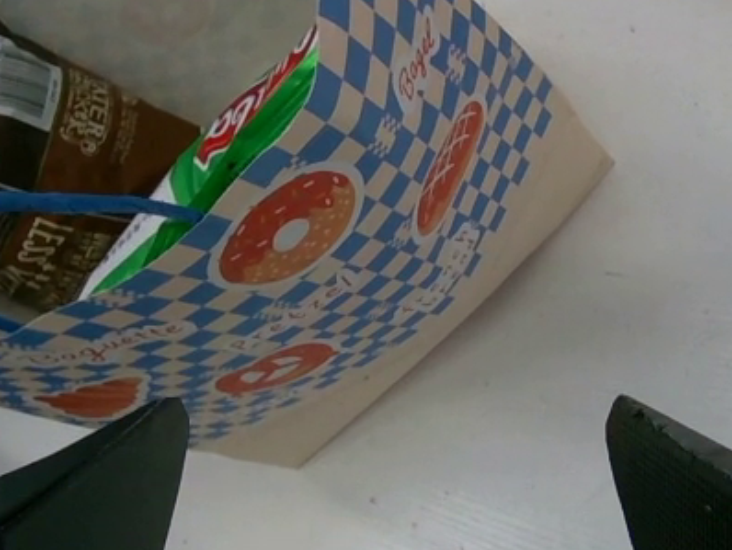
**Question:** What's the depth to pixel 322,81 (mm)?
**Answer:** Estimated at 170mm.

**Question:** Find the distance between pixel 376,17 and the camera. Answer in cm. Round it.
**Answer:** Approximately 18cm.

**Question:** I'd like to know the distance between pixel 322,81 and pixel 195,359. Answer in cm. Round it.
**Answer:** It's about 12cm.

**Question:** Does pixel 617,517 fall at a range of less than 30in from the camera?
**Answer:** yes

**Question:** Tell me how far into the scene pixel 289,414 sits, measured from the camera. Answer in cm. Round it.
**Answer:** The camera is 39cm from pixel 289,414.

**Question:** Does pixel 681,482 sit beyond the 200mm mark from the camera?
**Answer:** no

